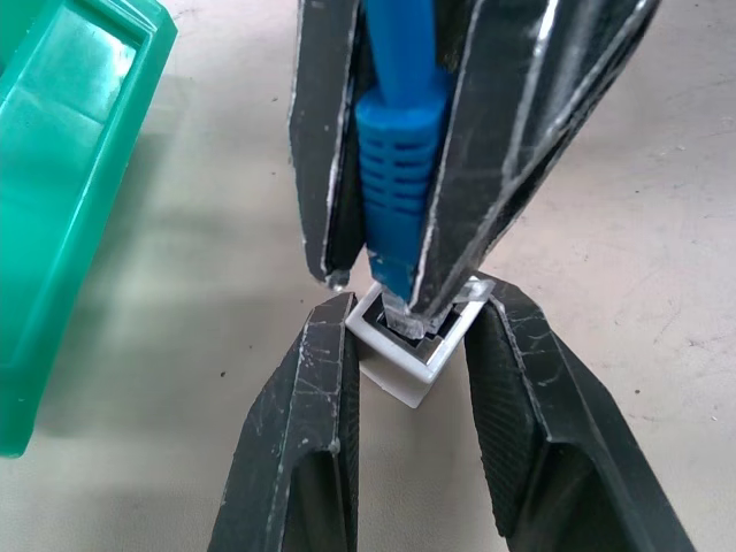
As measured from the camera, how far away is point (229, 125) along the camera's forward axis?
14.9 centimetres

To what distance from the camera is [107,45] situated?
124 millimetres

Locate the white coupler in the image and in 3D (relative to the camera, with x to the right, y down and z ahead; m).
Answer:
(397, 370), at (0.005, 0.017, 0.083)

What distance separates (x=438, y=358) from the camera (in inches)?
3.10

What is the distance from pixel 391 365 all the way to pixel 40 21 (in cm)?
12.3

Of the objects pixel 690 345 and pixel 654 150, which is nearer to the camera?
pixel 690 345

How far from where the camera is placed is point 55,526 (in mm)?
97

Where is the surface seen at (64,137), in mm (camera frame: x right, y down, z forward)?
(-75, -35, 111)

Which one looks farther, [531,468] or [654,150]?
[654,150]

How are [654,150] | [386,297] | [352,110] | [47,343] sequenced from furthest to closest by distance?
[654,150]
[47,343]
[386,297]
[352,110]

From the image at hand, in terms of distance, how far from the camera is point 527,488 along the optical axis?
0.204 feet

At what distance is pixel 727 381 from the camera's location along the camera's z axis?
3.78 inches

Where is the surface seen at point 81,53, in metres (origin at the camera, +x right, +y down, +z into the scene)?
(-0.076, -0.059, 0.119)

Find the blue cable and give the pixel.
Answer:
[395,174]

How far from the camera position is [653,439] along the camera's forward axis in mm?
93

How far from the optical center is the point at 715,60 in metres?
0.14

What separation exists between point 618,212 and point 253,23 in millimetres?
146

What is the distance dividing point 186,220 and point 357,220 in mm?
89

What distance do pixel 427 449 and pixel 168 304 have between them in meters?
0.07
